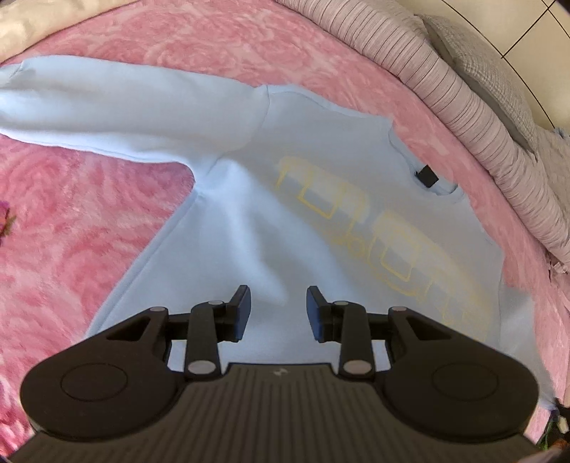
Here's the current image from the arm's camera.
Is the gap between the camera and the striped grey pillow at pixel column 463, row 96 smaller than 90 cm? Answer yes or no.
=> yes
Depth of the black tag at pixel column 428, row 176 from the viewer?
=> The depth of the black tag at pixel column 428, row 176 is 34.0 cm.
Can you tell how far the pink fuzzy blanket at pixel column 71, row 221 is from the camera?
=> Relative to the camera, the pink fuzzy blanket at pixel column 71, row 221 sits at a depth of 17.6 cm.
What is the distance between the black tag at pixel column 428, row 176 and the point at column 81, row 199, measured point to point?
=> A string stretched from the black tag at pixel column 428, row 176 to the point at column 81, row 199 would measure 42.1 cm.
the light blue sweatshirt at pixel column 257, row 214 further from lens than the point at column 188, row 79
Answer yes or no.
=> no
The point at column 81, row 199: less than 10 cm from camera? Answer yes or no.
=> no
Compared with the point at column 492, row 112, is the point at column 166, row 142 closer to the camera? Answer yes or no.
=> yes
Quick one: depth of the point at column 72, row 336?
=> Judging by eye, the point at column 72, row 336 is 14.3 cm from the camera.
